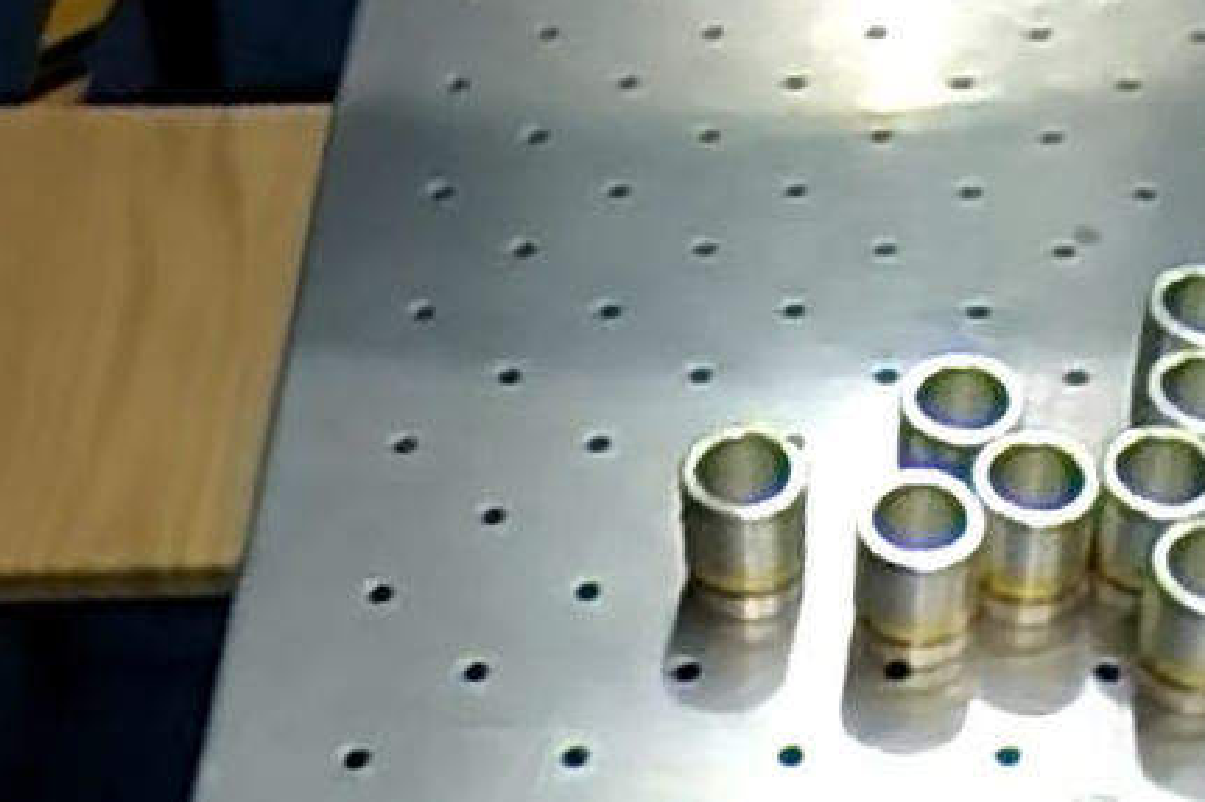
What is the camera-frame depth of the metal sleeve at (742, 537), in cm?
41.1
